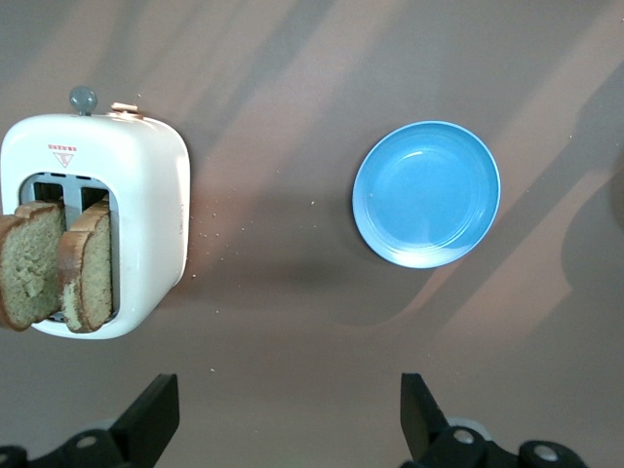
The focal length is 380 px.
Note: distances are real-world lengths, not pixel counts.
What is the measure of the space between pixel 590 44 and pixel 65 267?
2.112 feet

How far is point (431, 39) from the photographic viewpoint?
472mm

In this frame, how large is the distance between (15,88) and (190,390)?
477 millimetres

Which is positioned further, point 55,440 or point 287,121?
point 55,440

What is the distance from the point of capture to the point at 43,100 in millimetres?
467

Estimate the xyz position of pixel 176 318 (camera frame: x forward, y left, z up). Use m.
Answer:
(0.558, 0.205, -0.119)

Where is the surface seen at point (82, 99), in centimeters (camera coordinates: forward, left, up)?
(34.4, 21.4, 12.7)

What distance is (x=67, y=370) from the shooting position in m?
0.573

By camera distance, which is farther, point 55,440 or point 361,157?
point 55,440

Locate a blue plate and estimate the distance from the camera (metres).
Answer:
(427, 192), 0.521 metres

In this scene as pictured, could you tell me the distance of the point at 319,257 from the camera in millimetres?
544

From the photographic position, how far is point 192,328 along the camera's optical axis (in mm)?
564

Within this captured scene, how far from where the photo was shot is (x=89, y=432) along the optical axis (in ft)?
0.348

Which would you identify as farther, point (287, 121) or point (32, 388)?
point (32, 388)

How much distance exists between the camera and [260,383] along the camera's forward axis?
597mm

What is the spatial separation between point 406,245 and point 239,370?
321mm

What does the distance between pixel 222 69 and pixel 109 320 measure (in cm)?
32.0

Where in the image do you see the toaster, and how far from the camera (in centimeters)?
[146, 194], 36.0 centimeters

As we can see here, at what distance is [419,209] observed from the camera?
1.729 feet
